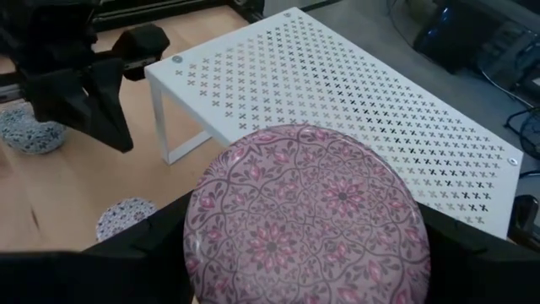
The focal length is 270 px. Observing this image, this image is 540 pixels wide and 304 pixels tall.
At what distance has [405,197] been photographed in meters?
0.07

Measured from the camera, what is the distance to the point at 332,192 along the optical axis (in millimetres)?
65

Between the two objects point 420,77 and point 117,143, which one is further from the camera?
point 420,77

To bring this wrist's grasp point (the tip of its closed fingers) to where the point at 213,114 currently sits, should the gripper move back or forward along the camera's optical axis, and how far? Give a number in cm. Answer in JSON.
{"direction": "forward", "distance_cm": 11.8}

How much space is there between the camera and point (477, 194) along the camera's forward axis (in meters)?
0.23

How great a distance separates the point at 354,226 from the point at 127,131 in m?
0.23

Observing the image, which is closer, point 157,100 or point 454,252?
point 454,252

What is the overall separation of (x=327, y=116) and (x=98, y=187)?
0.28 meters

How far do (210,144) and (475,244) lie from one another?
0.36 meters

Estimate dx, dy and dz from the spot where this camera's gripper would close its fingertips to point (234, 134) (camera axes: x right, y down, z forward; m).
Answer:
(-0.038, -0.031, 0.109)

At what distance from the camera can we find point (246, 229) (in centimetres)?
6.2

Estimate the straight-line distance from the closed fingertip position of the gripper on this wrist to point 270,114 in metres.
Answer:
0.14

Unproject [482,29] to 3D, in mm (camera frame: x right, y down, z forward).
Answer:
(1744, -977, 2217)

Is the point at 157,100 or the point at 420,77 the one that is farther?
the point at 420,77

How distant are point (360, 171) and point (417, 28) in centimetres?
332.6

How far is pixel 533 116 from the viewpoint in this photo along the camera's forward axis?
2.13 meters

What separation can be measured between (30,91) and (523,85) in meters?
3.10

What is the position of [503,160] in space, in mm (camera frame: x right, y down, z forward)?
(226, 10, 262)

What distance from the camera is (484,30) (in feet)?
7.25

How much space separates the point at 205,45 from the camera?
0.905ft

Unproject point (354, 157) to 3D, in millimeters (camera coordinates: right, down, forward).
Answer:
(22, 2, 71)

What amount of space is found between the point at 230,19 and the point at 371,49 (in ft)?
6.80

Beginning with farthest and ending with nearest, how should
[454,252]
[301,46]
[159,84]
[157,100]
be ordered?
[301,46], [157,100], [159,84], [454,252]

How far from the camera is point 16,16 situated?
210 millimetres

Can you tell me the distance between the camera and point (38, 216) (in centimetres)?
28.9

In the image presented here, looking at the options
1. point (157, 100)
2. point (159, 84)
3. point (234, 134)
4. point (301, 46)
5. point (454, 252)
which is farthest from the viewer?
point (301, 46)

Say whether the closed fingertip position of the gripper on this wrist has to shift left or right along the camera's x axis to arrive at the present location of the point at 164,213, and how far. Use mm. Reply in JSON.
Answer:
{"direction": "left", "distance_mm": 40}
